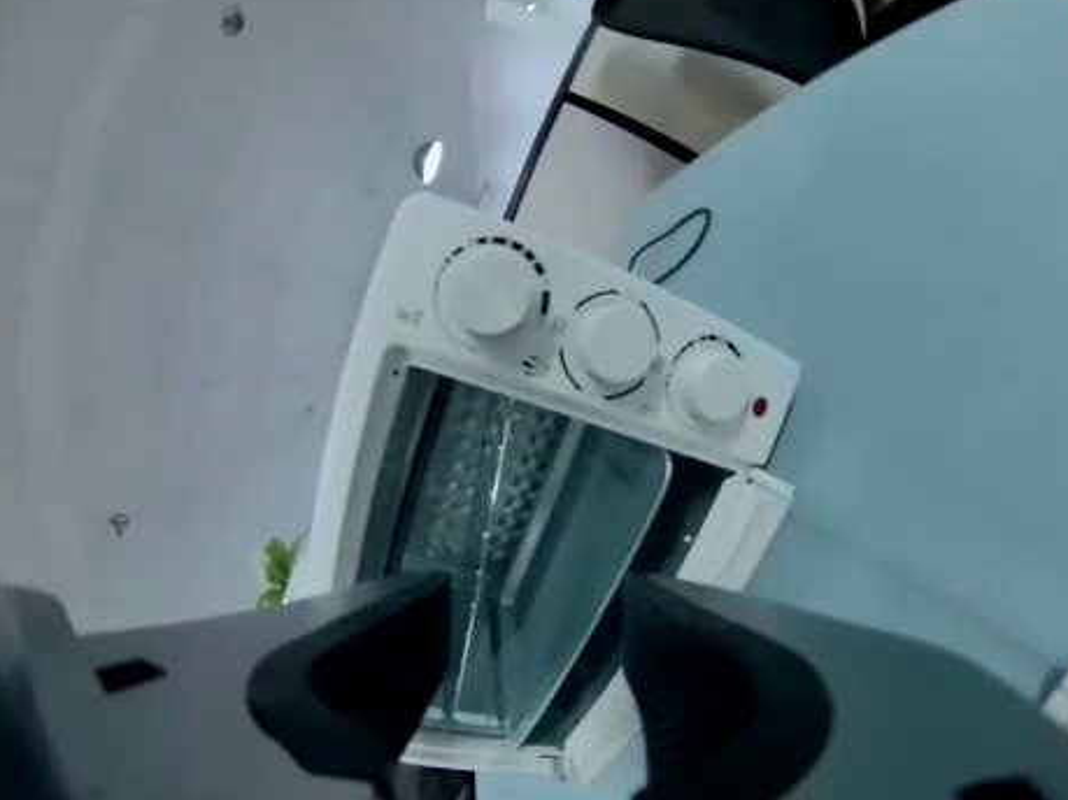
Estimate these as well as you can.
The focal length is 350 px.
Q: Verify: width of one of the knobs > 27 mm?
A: Yep
